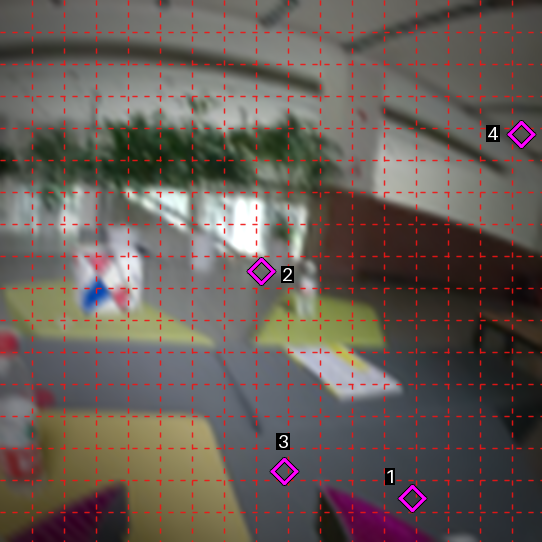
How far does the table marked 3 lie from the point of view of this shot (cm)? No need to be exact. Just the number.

65

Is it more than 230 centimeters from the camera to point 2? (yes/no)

yes

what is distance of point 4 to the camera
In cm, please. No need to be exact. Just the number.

559

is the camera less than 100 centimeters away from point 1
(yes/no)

yes

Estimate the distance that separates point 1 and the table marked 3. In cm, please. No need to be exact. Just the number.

25

